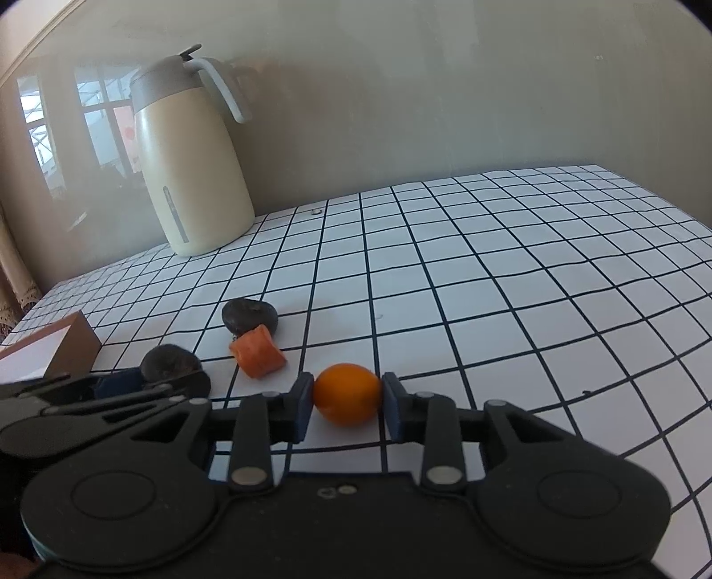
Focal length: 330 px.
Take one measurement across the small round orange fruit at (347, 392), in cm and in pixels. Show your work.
True size ≈ 2.8 cm
Edge pixels: (347, 363), (347, 426)
Apparent size = 426 − 363 = 63 px
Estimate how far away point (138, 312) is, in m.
0.318
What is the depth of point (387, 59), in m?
0.372
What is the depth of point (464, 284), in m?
0.236
